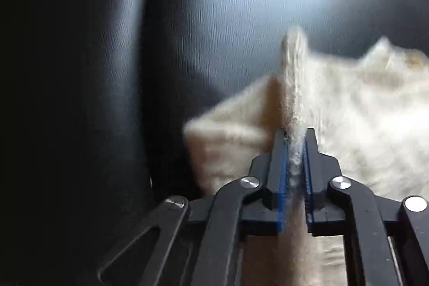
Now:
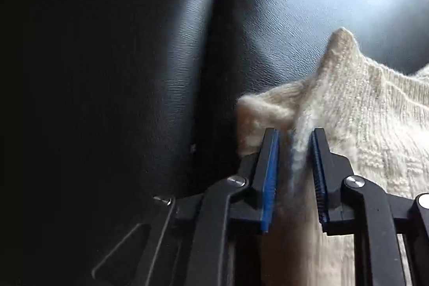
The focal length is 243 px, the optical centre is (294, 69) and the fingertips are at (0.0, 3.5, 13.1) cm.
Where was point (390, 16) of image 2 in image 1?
out of view
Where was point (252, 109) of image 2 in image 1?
[203, 136]
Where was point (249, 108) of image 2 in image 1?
[198, 135]
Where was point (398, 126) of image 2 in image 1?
[361, 117]
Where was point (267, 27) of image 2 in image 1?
[202, 38]
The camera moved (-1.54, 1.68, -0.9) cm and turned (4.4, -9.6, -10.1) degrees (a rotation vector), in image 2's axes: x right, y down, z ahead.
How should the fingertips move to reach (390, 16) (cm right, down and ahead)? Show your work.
Match in image 1: out of view, so can't triangulate
Depth ≈ 31.8 cm
Right of the camera ≈ 13.5 cm
Down from the camera ≈ -7.5 cm
From the fingertips = (right, down, depth) - fingertips = (13.5, -7.5, 31.8) - (0.0, 3.5, 13.1) = (13.5, -11.0, 18.7) cm
Between the fingers? no
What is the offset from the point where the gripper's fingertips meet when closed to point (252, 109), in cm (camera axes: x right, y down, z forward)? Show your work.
Match in image 1: (203, 136)
Lens distortion: too large to triangulate
Depth ≈ 13.9 cm
Right of the camera = (x - centre x) × depth / focal length = (252 - 294) × 13.9 / 243 = -2.4 cm
Down from the camera = (y - centre y) × depth / focal length = (109 - 69) × 13.9 / 243 = 2.3 cm
From the fingertips = (right, down, depth) - fingertips = (-2.4, 2.3, 13.9) - (0.0, 3.5, 13.1) = (-2.4, -1.2, 0.8) cm
Between the fingers? maybe
